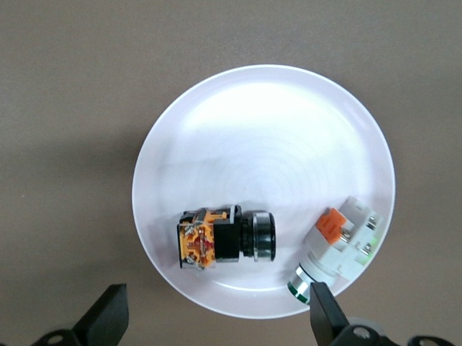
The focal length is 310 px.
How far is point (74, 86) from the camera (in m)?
0.21
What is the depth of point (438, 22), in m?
0.21
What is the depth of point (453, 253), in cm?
25.4
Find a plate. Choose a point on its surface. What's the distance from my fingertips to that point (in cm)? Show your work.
Where the fingertips would meet: pixel (218, 288), depth ≈ 16.4 cm
Plate: pixel (260, 142), depth ≈ 22.5 cm
Ahead = object depth - fingertip depth = 22.5 - 16.4 = 6.1 cm
Right of the fingertips ≈ 2.7 cm
Down from the fingertips ≈ -8.4 cm
Total distance = √(ahead² + right² + down²) = √(6.1² + 2.7² + (-8.4)²) = 10.7 cm
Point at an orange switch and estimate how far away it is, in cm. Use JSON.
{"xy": [225, 237], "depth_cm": 20.8}
